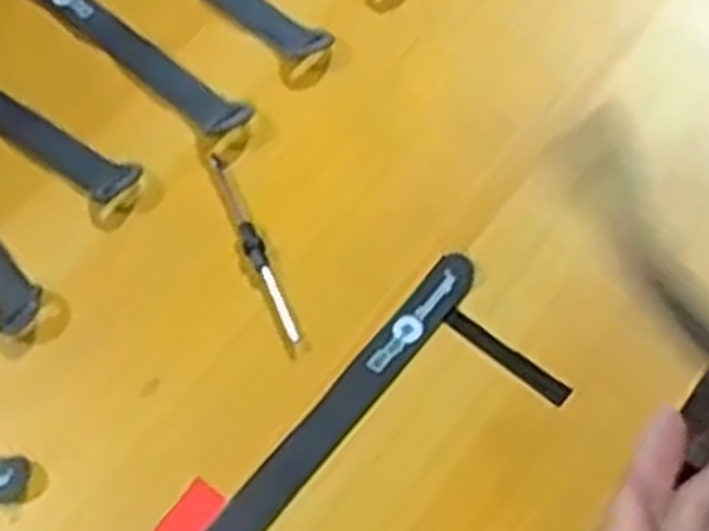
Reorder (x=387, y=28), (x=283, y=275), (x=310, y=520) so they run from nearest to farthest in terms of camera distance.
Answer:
(x=310, y=520) → (x=283, y=275) → (x=387, y=28)

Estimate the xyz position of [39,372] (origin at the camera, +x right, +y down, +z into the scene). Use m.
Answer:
(-0.146, 0.049, 0.526)

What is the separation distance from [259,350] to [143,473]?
0.073 meters

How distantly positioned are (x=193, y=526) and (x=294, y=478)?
0.046 meters

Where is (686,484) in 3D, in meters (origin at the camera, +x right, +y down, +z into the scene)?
(0.116, 0.076, 0.385)

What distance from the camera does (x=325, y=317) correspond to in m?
0.513

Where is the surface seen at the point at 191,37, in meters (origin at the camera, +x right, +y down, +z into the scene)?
(-0.089, -0.125, 0.609)

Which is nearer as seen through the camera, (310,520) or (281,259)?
(310,520)

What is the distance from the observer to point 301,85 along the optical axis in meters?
0.578

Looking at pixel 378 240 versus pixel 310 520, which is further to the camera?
pixel 378 240

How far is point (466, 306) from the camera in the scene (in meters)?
0.504

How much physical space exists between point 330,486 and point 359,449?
2.0 centimetres

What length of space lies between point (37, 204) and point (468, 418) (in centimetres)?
24.9

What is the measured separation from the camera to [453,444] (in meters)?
0.474

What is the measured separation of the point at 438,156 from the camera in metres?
0.547

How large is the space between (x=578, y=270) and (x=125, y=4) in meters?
0.304

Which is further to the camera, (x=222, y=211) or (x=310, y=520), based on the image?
(x=222, y=211)

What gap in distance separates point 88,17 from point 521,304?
30.3 centimetres

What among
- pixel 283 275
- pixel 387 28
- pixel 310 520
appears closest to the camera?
pixel 310 520

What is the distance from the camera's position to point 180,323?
1.716 feet

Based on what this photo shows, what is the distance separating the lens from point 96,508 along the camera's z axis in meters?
0.488

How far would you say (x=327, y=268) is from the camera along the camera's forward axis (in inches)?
20.72

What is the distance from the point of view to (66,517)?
1.606 feet
